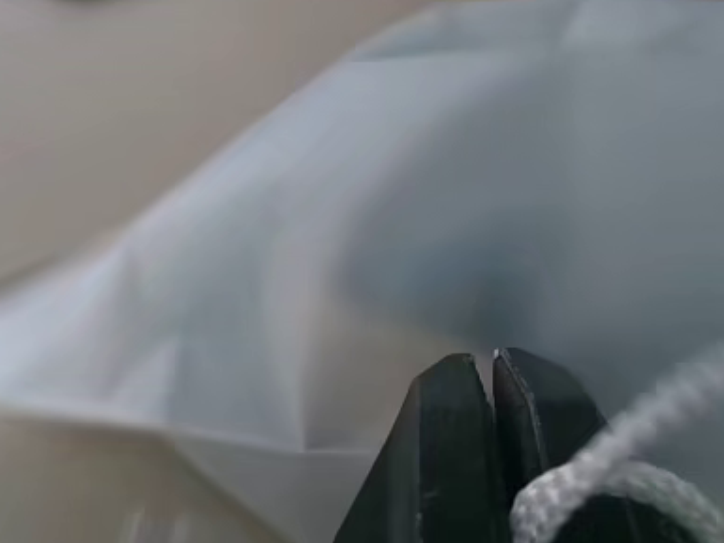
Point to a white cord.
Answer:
(627, 480)

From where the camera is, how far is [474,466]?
0.06m

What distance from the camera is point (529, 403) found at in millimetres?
71

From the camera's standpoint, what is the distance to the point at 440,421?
6.9 cm

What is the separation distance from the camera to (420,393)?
0.07 metres

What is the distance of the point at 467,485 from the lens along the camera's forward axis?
6.1cm

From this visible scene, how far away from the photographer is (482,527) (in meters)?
0.06
